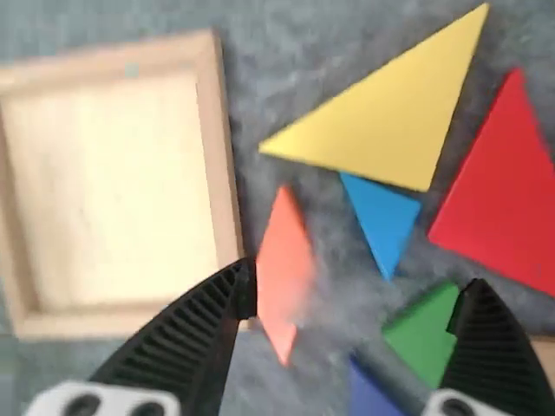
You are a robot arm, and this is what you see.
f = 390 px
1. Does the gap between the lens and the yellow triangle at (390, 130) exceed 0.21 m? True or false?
False
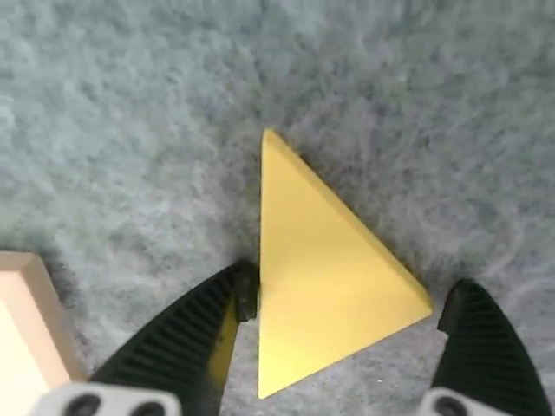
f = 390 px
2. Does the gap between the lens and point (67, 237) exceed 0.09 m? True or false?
True
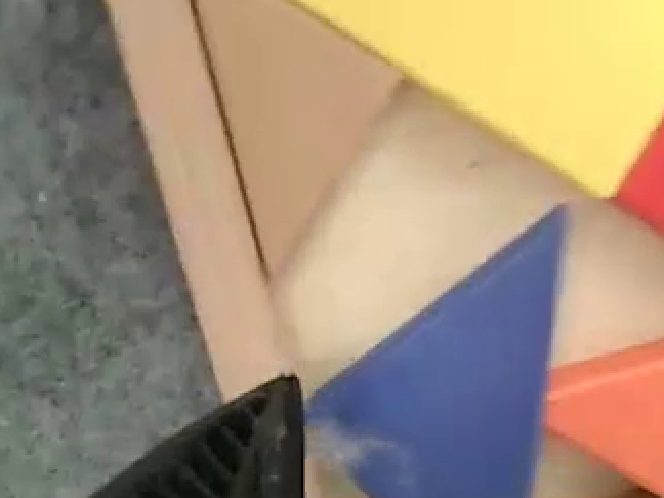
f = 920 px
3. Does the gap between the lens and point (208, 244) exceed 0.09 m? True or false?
True
